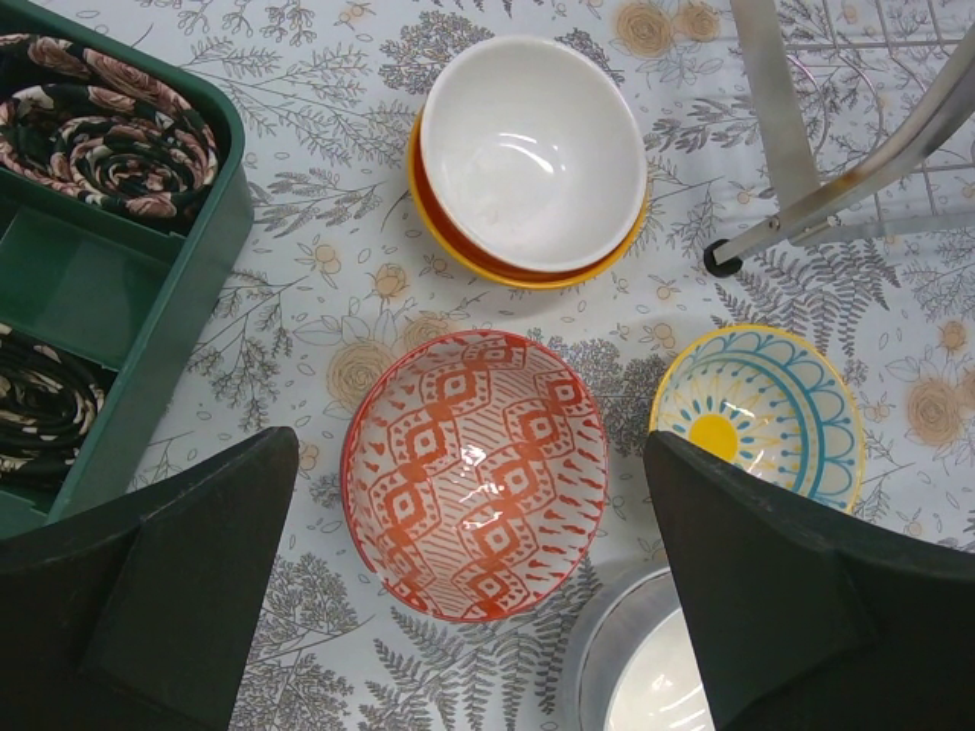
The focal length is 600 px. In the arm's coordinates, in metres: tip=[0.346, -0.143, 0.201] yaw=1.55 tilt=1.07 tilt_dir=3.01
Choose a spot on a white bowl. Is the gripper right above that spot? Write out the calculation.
White bowl: pixel (529, 136)
Where the gripper would land: (416, 459)
Error right in the image ≈ 0.057 m
Error up in the image ≈ 0.175 m
Image right, in the arm's axes = (cos(yaw), sin(yaw)) = (cos(1.55), sin(1.55)) = (0.021, 1.000)
Image up, in the arm's axes = (-sin(yaw), cos(yaw)) = (-1.000, 0.021)
Move = error right · image right + error up · image up = 0.057 · (0.021, 1.000) + 0.175 · (-1.000, 0.021) = (-0.174, 0.061) m
New position = tip + move = (0.346, -0.143) + (-0.174, 0.061) = (0.172, -0.082) m
Distance to move = √((-0.174)² + 0.061²) = 0.184 m
Lined up (within 0.02 m)? 0.184 ≥ 0.02, so no
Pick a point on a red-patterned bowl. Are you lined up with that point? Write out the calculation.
Red-patterned bowl: pixel (476, 450)
Where the gripper would land: (416, 459)
Error right in the image ≈ 0.029 m
Error up in the image ≈ 0.006 m
Image right, in the arm's axes = (cos(yaw), sin(yaw)) = (cos(1.55), sin(1.55)) = (0.021, 1.000)
Image up, in the arm's axes = (-sin(yaw), cos(yaw)) = (-1.000, 0.021)
Move = error right · image right + error up · image up = 0.029 · (0.021, 1.000) + 0.006 · (-1.000, 0.021) = (-0.005, 0.029) m
New position = tip + move = (0.346, -0.143) + (-0.005, 0.029) = (0.341, -0.114) m
Distance to move = √((-0.005)² + 0.029²) = 0.029 m
Lined up (within 0.02 m)? 0.029 ≥ 0.02, so no
